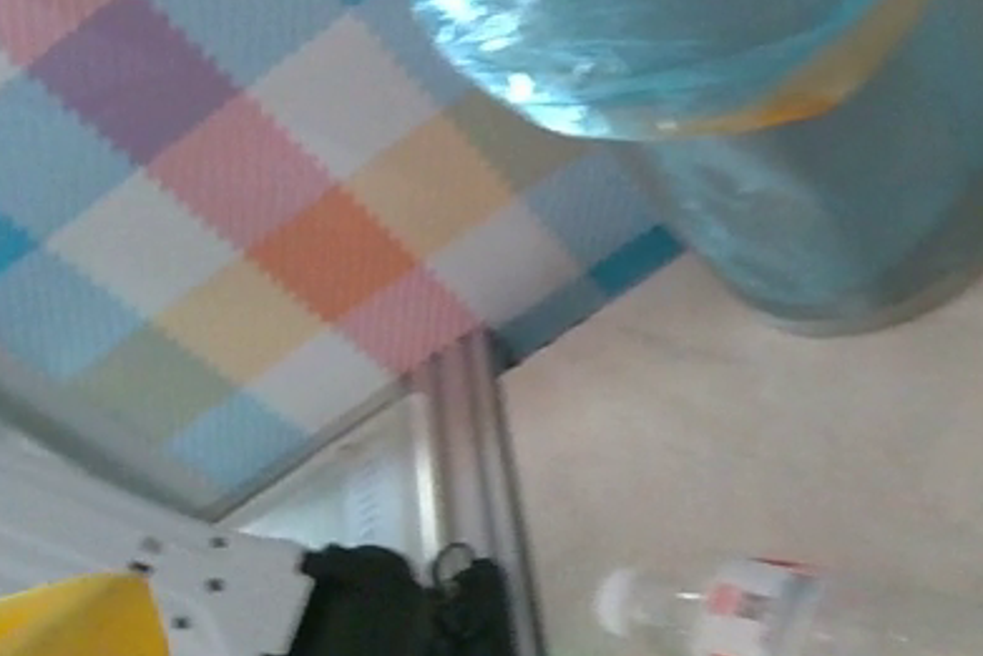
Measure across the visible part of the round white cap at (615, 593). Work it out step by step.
Physical span ≈ 3.0 cm
Edges: (609, 632), (619, 568)
Apparent span = √((619 − 609)² + (632 − 568)²) = 65 px
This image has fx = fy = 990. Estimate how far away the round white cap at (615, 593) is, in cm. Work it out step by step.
Distance from the camera = focal length × physical span / apparent span = 990 × 3.0 / 65 = 45.7 cm
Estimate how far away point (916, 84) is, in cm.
43.7
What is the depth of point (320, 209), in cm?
67.8
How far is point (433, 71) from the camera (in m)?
0.641
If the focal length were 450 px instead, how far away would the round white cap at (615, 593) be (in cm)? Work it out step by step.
Distance from the camera = focal length × physical span / apparent span = 450 × 3.0 / 65 = 20.8 cm
